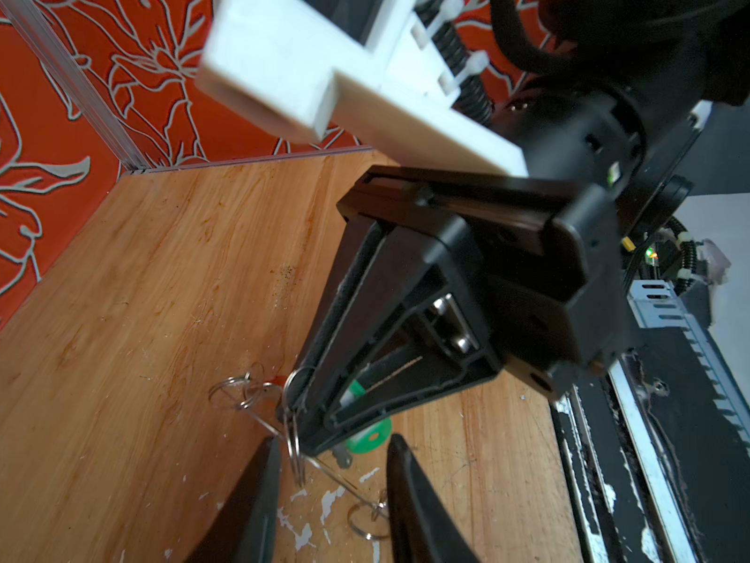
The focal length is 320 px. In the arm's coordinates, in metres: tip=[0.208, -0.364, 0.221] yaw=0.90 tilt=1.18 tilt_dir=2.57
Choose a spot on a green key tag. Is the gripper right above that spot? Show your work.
Green key tag: pixel (372, 439)
Spot straight below the gripper: (389, 514)
Gap right in the image ≈ 0.008 m, after correcting for the viewing angle (in raw pixels, the point is left of the landing spot)
Gap up in the image ≈ 0.014 m
Image right, in the arm's axes = (cos(yaw), sin(yaw)) = (cos(0.90), sin(0.90)) = (0.622, 0.783)
Image up, in the arm's axes = (-sin(yaw), cos(yaw)) = (-0.783, 0.622)
Move = gap right · image right + gap up · image up = 0.008 · (0.622, 0.783) + 0.014 · (-0.783, 0.622) = (-0.006, 0.015) m
Target = tip + move = (0.208, -0.364) + (-0.006, 0.015) = (0.202, -0.349) m
Length of the move = √((-0.006)² + 0.015²) = 0.016 m
Lined up (within 0.02 m)? 0.016 < 0.02, so yes
